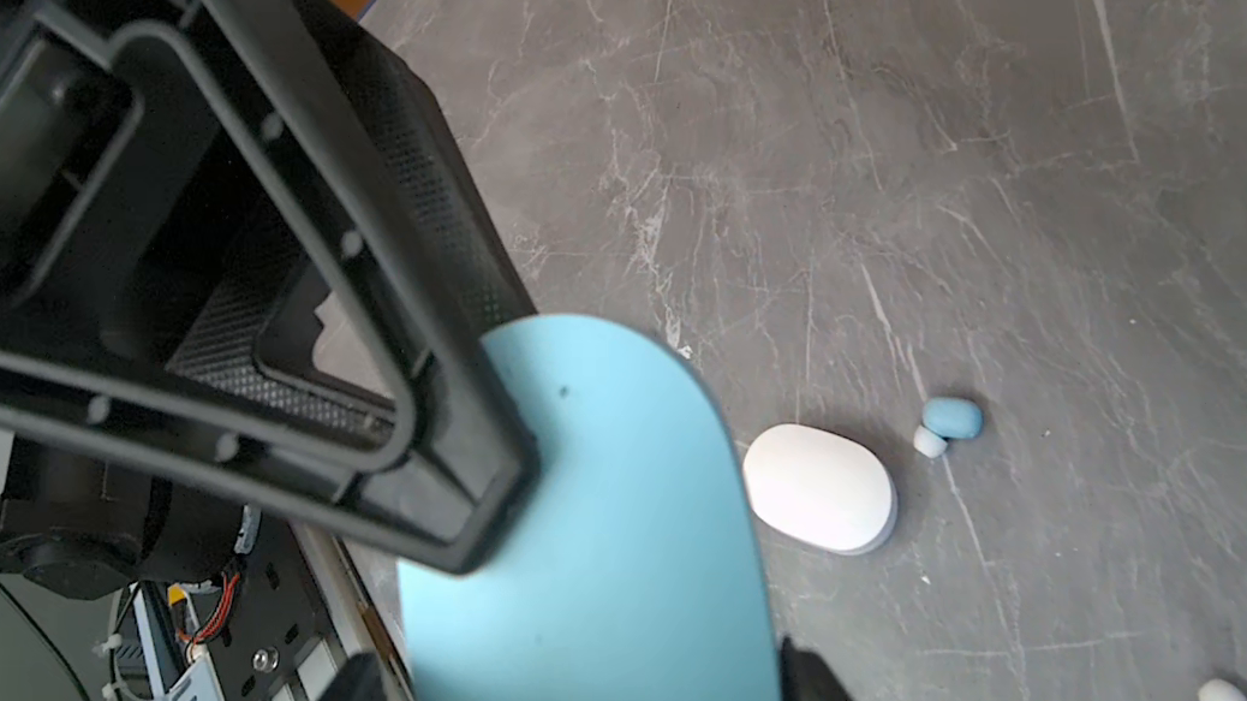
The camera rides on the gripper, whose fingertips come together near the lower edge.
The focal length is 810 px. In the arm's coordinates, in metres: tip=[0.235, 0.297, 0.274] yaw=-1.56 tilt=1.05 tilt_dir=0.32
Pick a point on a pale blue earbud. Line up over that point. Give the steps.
Pale blue earbud: pixel (949, 420)
Going straight down, the gripper lands at: (587, 697)
Offset right in the picture: about 0.031 m
Offset up in the picture: about 0.096 m
Picture right, in the arm's axes = (cos(yaw), sin(yaw)) = (cos(-1.56), sin(-1.56)) = (0.011, -1.000)
Picture up, in the arm's axes = (-sin(yaw), cos(yaw)) = (1.000, 0.011)
Move = offset right * picture right + offset up * picture up = 0.031 * (0.011, -1.000) + 0.096 * (1.000, 0.011) = (0.096, -0.030) m
Goal = tip + move = (0.235, 0.297) + (0.096, -0.030) = (0.331, 0.267) m
Length of the move = sqrt(0.096^2 + (-0.030)^2) = 0.101 m
Lined up before moving (within 0.02 m)? 0.101 >= 0.02, so no
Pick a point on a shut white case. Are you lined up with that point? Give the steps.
Shut white case: pixel (818, 488)
Going straight down, the gripper lands at: (587, 697)
Offset right in the picture: about -0.020 m (measured in the arm's xy plane; from this camera angle, the point appears right of the landing spot)
Offset up in the picture: about 0.074 m
Picture right, in the arm's axes = (cos(yaw), sin(yaw)) = (cos(-1.56), sin(-1.56)) = (0.011, -1.000)
Picture up, in the arm's axes = (-sin(yaw), cos(yaw)) = (1.000, 0.011)
Move = offset right * picture right + offset up * picture up = -0.020 * (0.011, -1.000) + 0.074 * (1.000, 0.011) = (0.074, 0.021) m
Goal = tip + move = (0.235, 0.297) + (0.074, 0.021) = (0.309, 0.318) m
Length of the move = sqrt(0.074^2 + 0.021^2) = 0.077 m
Lined up (within 0.02 m)? 0.077 >= 0.02, so no
